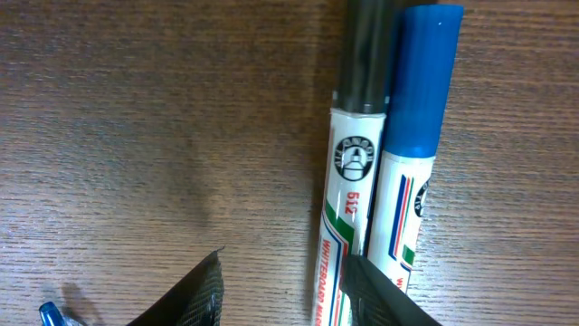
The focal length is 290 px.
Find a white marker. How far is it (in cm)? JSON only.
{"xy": [431, 22], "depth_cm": 7.0}
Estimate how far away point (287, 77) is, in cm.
9.0
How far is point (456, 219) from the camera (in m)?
0.11
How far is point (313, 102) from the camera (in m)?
0.09
